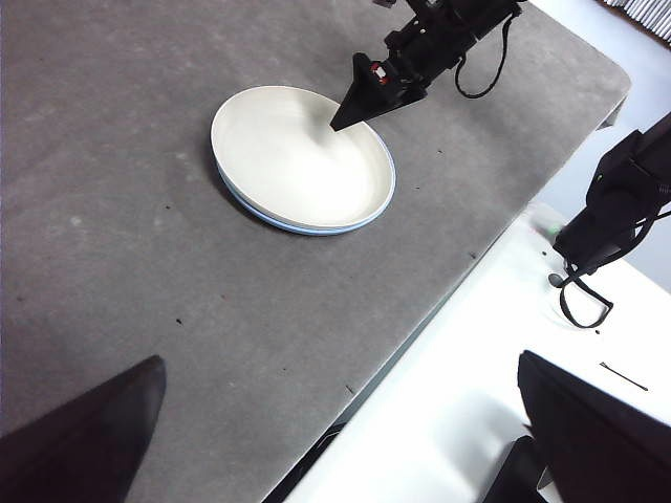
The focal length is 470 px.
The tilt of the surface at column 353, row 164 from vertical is 86°.
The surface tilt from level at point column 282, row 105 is 32°.
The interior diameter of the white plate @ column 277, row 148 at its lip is 195 millimetres.
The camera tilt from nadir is 36°.
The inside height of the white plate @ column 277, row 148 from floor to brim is 20 millimetres.
